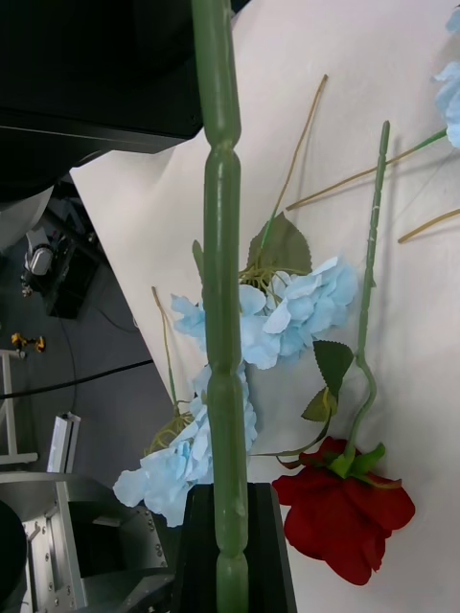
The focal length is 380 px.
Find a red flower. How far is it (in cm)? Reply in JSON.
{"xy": [350, 527], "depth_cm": 23.2}
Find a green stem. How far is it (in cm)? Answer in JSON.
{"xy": [368, 283], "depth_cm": 30.9}
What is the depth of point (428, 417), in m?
0.261
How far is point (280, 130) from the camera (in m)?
0.424
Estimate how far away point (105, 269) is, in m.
2.305
